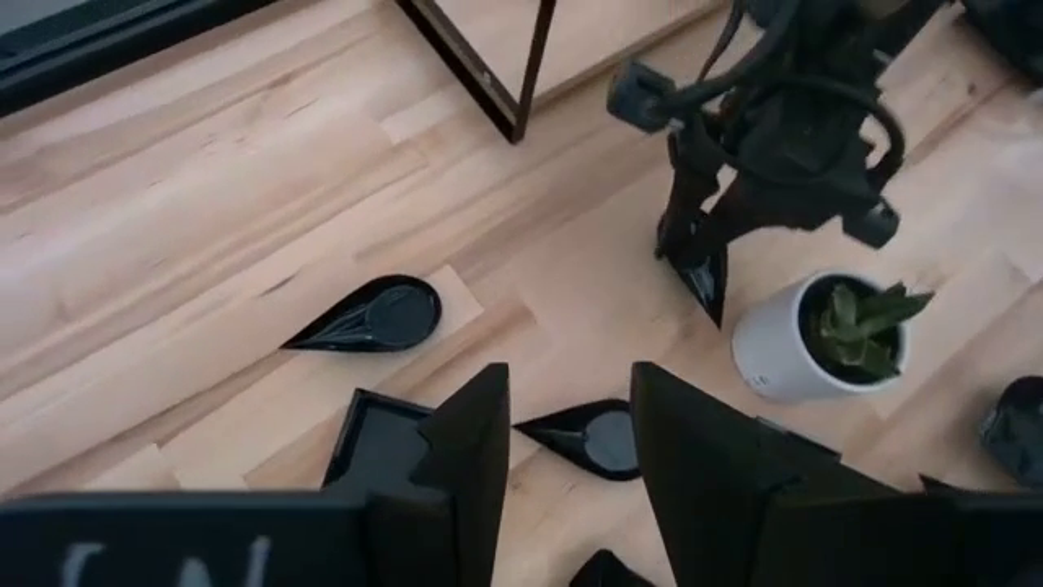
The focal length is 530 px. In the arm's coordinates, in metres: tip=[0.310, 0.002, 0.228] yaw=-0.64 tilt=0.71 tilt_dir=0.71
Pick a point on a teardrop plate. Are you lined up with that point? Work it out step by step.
Teardrop plate: at (584, 437)
Spot straight below the gripper: (474, 454)
Error right in the picture ≈ 0.066 m
Error up in the picture ≈ 0.009 m
Picture right, in the arm's axes = (cos(yaw), sin(yaw)) = (cos(-0.64), sin(-0.64)) = (0.802, -0.597)
Picture up, in the arm's axes = (-sin(yaw), cos(yaw)) = (0.597, 0.802)
Move = error right · picture right + error up · picture up = 0.066 · (0.802, -0.597) + 0.009 · (0.597, 0.802) = (0.058, -0.032) m
Goal = tip + move = (0.310, 0.002) + (0.058, -0.032) = (0.368, -0.030) m
Distance to move = √(0.058² + (-0.032)²) = 0.066 m
Lined up (within 0.02 m)? 0.066 ≥ 0.02, so no
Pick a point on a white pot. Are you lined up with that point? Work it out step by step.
White pot: at (810, 339)
Spot straight below the gripper: (474, 454)
Error right in the picture ≈ 0.184 m
Error up in the picture ≈ 0.060 m
Picture right, in the arm's axes = (cos(yaw), sin(yaw)) = (cos(-0.64), sin(-0.64)) = (0.802, -0.597)
Picture up, in the arm's axes = (-sin(yaw), cos(yaw)) = (0.597, 0.802)
Move = error right · picture right + error up · picture up = 0.184 · (0.802, -0.597) + 0.060 · (0.597, 0.802) = (0.183, -0.062) m
Goal = tip + move = (0.310, 0.002) + (0.183, -0.062) = (0.493, -0.060) m
Distance to move = √(0.183² + (-0.062)²) = 0.193 m
Lined up (within 0.02 m)? 0.193 ≥ 0.02, so no
